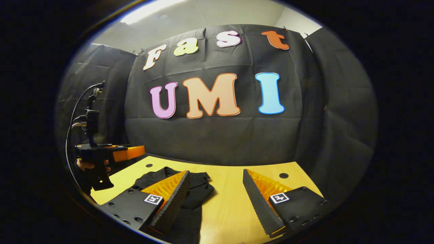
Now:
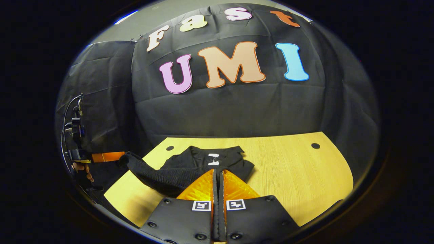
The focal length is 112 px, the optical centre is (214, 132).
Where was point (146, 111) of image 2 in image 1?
[134, 128]
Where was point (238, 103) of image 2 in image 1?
[213, 133]
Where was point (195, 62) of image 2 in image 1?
[180, 91]
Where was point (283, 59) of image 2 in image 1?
[260, 91]
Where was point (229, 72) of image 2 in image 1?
[207, 104]
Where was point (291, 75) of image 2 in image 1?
[265, 108]
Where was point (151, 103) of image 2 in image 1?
[139, 122]
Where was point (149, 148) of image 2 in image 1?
[131, 162]
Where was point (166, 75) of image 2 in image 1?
[154, 99]
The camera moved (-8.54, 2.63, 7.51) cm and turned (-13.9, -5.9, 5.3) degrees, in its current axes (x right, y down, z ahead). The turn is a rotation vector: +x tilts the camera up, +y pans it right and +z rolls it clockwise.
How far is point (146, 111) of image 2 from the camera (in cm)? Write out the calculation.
Match in image 1: (134, 128)
Lens distortion: too large to triangulate
Depth ≈ 86.4 cm
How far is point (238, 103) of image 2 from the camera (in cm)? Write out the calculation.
Match in image 1: (213, 133)
Lens distortion: too large to triangulate
Depth ≈ 63.0 cm
